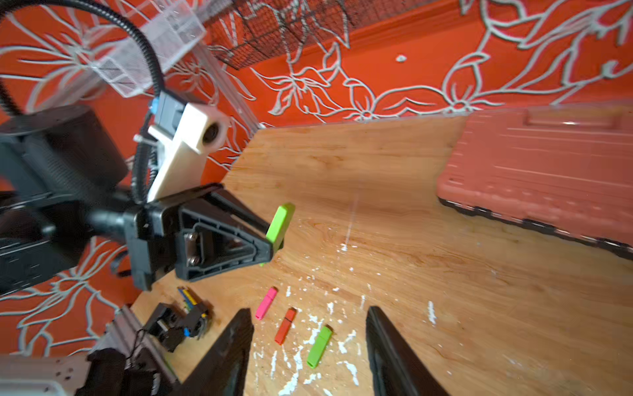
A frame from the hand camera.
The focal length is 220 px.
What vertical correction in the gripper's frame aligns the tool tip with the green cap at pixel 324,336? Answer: 272 mm down
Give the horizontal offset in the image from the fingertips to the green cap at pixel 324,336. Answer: 22 mm to the right
